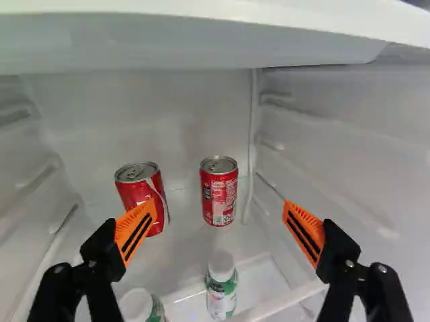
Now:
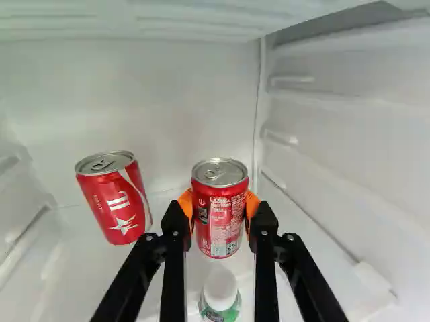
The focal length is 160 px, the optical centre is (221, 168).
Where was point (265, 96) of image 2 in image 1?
[257, 109]
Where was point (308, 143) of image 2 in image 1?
[290, 150]
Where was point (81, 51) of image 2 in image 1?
[107, 79]
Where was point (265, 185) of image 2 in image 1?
[259, 184]
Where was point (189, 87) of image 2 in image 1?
[193, 104]
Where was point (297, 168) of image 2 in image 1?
[284, 170]
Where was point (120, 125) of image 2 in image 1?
[137, 137]
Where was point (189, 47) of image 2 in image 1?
[193, 73]
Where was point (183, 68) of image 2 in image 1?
[188, 89]
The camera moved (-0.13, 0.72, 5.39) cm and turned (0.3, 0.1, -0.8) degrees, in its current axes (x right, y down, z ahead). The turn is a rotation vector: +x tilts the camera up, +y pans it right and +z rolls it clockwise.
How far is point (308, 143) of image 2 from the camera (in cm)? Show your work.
Match in image 1: (290, 150)
Lens distortion: small
Corrected for the turn = (290, 150) rotated by (-0.3, -0.1, 0.8) degrees = (290, 152)
Disparity in x = 290 − 308 = -18 px
Pixels from centre = 290 − 221 = 69 px
Depth = (focal length × move right − pixels from centre × move ahead) / disparity = (160 × (-0.13) − 69 × 5.39) / (-18) = (-20.8 − 371.91) / (-18) = -392.71 / (-18) = 21.8 cm
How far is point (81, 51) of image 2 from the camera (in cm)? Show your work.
Match in image 1: (107, 79)
Lens distortion: too large to triangulate
Depth ≈ 20.0 cm
